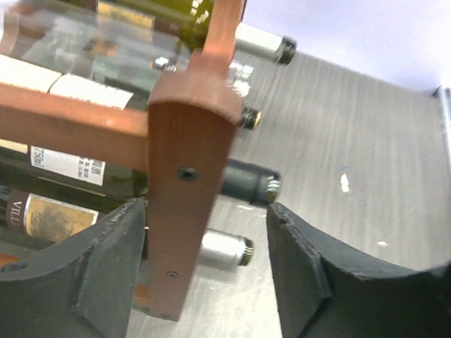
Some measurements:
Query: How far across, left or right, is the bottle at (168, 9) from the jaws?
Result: 1.5 inches to the left.
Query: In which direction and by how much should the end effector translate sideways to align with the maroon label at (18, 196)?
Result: 6.2 inches to the left.
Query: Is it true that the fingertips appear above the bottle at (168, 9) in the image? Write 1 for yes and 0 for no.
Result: 0.
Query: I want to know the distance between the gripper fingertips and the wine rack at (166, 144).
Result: About 1.8 inches.
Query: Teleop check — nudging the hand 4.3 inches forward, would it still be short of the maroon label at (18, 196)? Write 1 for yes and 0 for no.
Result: 0
